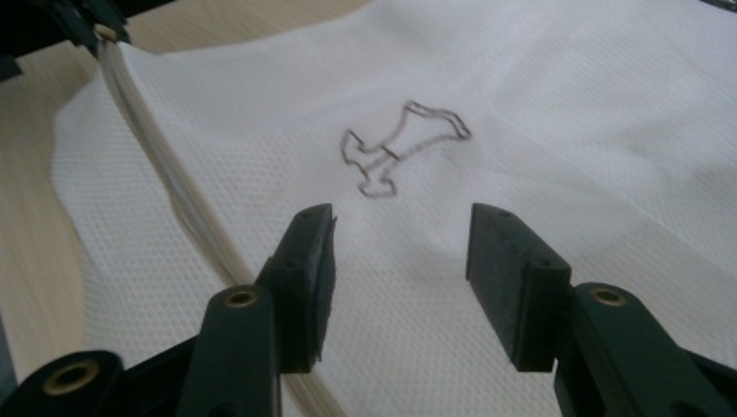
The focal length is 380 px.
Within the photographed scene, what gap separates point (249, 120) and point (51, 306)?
6.50 inches

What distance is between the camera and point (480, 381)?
16.1 centimetres

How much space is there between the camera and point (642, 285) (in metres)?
0.176

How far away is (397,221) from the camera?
0.684 feet

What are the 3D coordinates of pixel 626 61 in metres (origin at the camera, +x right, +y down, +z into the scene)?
(0.200, -0.114, 0.290)

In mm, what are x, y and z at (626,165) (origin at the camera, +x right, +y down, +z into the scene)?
(161, -26, 234)

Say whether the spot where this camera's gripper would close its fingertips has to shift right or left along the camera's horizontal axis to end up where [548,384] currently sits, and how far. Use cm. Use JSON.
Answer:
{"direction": "right", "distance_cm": 6.8}

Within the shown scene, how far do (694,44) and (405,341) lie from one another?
0.345 metres

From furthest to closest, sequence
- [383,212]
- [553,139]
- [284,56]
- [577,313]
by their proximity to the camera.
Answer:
[284,56]
[553,139]
[383,212]
[577,313]

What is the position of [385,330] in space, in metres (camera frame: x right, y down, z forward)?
(0.008, 0.057, 0.175)

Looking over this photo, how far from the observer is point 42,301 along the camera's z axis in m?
0.211

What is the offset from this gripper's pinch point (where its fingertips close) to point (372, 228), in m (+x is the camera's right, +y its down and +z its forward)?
(-0.006, 0.004, 0.094)

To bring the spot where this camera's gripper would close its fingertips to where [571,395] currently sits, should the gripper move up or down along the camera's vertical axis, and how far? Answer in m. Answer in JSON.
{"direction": "down", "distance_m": 0.027}

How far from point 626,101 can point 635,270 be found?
148 millimetres

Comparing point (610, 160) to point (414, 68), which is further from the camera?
point (414, 68)

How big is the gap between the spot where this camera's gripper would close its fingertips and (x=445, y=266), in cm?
8.8

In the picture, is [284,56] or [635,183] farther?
[284,56]

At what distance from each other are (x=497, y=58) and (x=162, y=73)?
0.252 m

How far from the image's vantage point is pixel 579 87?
278mm

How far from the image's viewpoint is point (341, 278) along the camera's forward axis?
0.623 ft

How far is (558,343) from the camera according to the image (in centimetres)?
7.3

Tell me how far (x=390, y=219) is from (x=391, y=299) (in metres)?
0.047

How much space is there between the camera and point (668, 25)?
0.315 metres

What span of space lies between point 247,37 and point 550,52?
0.277m

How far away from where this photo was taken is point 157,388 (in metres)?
0.062

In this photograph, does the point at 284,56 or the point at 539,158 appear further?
the point at 284,56

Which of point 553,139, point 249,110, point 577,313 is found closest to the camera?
point 577,313
